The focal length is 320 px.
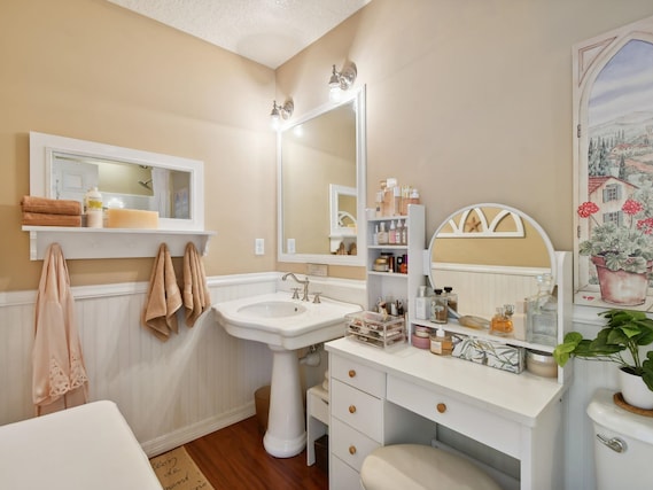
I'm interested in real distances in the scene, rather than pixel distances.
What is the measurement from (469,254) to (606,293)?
1.67 ft

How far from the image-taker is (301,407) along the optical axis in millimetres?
2040

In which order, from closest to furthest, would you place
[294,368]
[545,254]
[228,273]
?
[545,254]
[294,368]
[228,273]

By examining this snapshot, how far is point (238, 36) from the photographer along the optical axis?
88.2 inches

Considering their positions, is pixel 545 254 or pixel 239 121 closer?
pixel 545 254

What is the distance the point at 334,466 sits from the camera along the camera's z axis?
1538mm

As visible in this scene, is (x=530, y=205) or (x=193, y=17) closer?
(x=530, y=205)

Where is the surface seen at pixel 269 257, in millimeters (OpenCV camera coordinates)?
(-457, 102, 2623)

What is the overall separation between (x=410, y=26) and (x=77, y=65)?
6.05 feet

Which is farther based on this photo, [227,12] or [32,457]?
[227,12]

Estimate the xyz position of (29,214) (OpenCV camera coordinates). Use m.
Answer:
(-1.41, -0.15, 1.59)

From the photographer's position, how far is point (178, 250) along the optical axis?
83.7 inches

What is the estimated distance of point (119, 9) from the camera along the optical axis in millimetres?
1970

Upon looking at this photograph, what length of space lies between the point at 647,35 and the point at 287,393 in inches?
89.6

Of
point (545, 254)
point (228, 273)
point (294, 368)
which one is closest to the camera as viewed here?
point (545, 254)

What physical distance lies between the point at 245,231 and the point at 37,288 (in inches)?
47.2

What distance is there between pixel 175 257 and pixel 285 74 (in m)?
1.64

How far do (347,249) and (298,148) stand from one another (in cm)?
90

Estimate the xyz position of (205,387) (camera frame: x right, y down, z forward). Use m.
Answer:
(-0.83, 0.99, 2.28)

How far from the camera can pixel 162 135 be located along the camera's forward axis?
6.95 ft

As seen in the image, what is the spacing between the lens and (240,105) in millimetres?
2459

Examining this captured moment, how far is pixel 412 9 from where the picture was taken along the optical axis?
172cm

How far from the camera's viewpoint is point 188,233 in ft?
6.67
